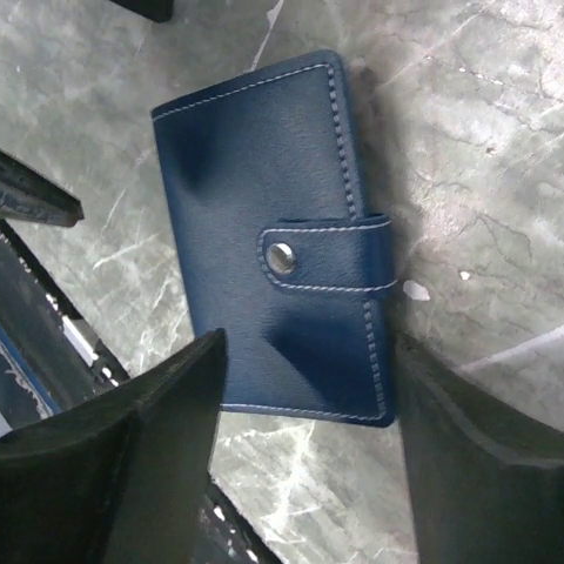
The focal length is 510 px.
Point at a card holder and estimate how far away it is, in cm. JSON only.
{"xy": [282, 237], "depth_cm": 14.7}
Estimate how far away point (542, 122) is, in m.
0.119
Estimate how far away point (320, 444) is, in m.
0.182
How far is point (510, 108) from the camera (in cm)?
12.2
